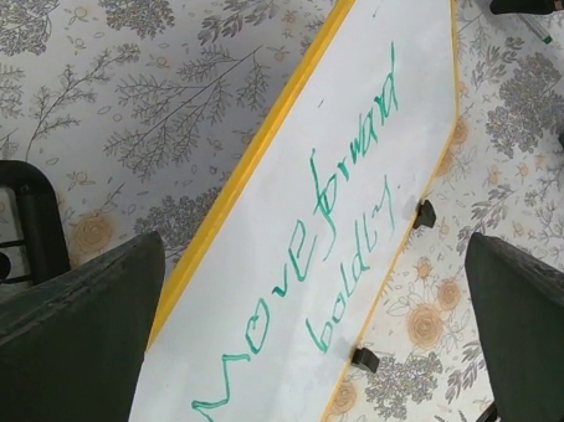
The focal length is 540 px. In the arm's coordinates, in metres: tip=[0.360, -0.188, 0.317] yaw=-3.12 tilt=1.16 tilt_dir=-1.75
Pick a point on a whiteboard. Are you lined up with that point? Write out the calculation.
Whiteboard: at (275, 286)
Spot straight below the gripper: (230, 269)
Gap right in the picture ≈ 0.035 m
Gap up in the picture ≈ -0.005 m
Picture right, in the arm's axes = (cos(yaw), sin(yaw)) = (cos(-3.12), sin(-3.12)) = (-1.000, -0.022)
Picture up, in the arm's axes = (-sin(yaw), cos(yaw)) = (0.022, -1.000)
Move = gap right × picture right + gap up × picture up = 0.035 × (-1.000, -0.022) + (-0.005) × (0.022, -1.000) = (-0.035, 0.004) m
Target = tip + move = (0.360, -0.188) + (-0.035, 0.004) = (0.325, -0.184) m
Length of the move = √((-0.035)² + 0.004²) = 0.035 m
Lined up (within 0.02 m)? 0.035 ≥ 0.02, so no
